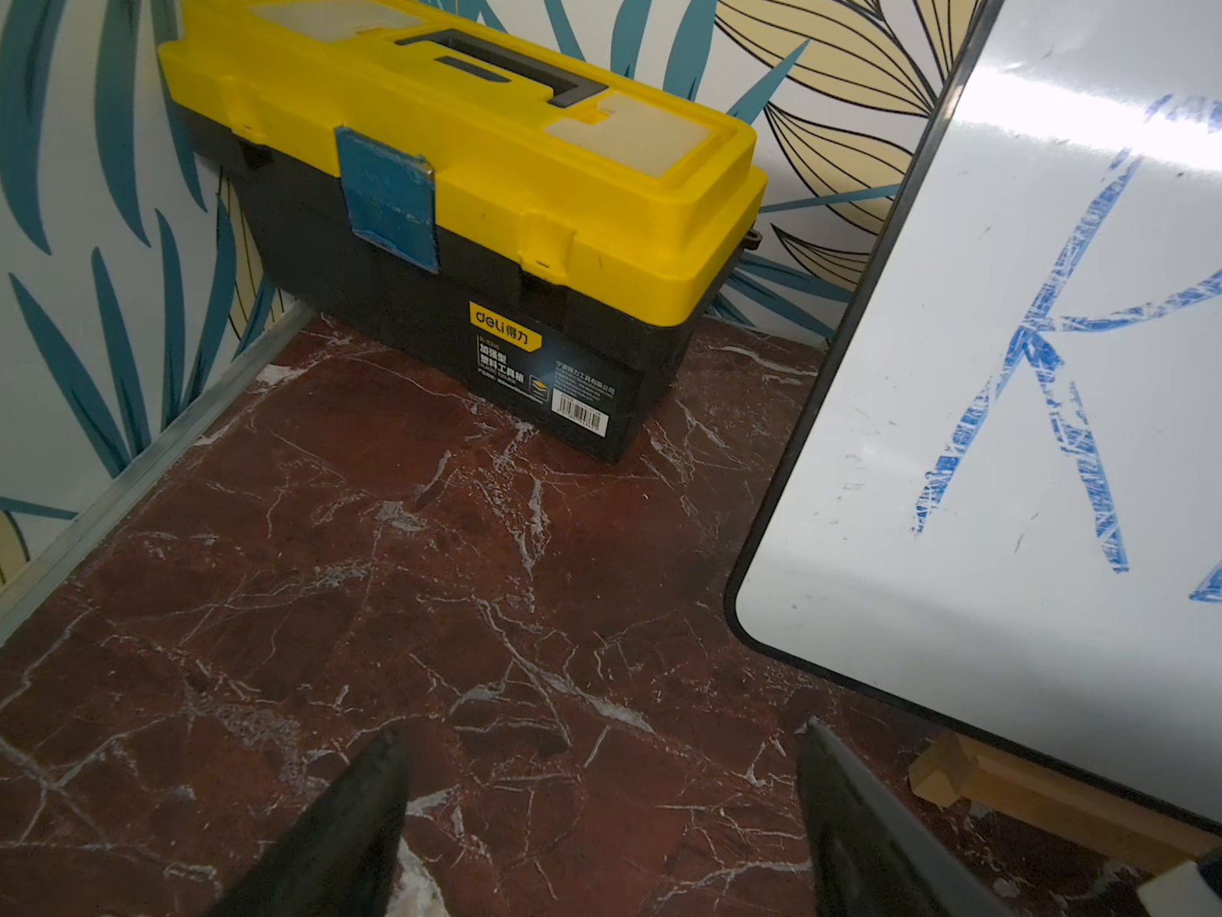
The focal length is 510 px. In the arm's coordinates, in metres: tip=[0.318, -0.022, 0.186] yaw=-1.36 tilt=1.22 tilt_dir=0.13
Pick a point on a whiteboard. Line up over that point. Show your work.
Whiteboard: at (1041, 545)
Spot straight below the gripper: (514, 870)
Error right in the image ≈ 0.190 m
Error up in the image ≈ 0.088 m
Image right, in the arm's axes = (cos(yaw), sin(yaw)) = (cos(-1.36), sin(-1.36)) = (0.209, -0.978)
Image up, in the arm's axes = (-sin(yaw), cos(yaw)) = (0.978, 0.209)
Move = error right × image right + error up × image up = 0.190 × (0.209, -0.978) + 0.088 × (0.978, 0.209) = (0.126, -0.167) m
New position = tip + move = (0.318, -0.022) + (0.126, -0.167) = (0.444, -0.189) m
Distance to move = √(0.126² + (-0.167)²) = 0.209 m
Already lined up (within 0.02 m)? 0.209 ≥ 0.02, so no
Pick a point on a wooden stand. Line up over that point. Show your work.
Wooden stand: at (960, 769)
Spot straight below the gripper: (514, 870)
Error right in the image ≈ 0.200 m
Error up in the image ≈ 0.034 m
Image right, in the arm's axes = (cos(yaw), sin(yaw)) = (cos(-1.36), sin(-1.36)) = (0.209, -0.978)
Image up, in the arm's axes = (-sin(yaw), cos(yaw)) = (0.978, 0.209)
Move = error right × image right + error up × image up = 0.200 × (0.209, -0.978) + 0.034 × (0.978, 0.209) = (0.075, -0.188) m
New position = tip + move = (0.318, -0.022) + (0.075, -0.188) = (0.393, -0.210) m
Distance to move = √(0.075² + (-0.188)²) = 0.202 m
Already lined up (within 0.02 m)? 0.202 ≥ 0.02, so no
